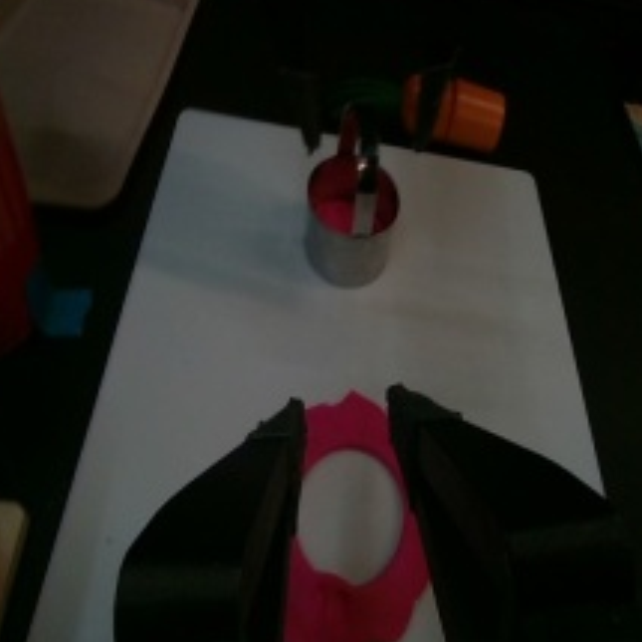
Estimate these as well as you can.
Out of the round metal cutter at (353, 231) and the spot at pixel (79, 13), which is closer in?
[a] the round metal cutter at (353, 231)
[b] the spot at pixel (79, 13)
[a] the round metal cutter at (353, 231)
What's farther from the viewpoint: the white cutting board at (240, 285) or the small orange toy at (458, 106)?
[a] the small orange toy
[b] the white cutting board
[a] the small orange toy
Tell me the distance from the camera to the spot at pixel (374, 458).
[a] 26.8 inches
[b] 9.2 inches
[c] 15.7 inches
[b] 9.2 inches
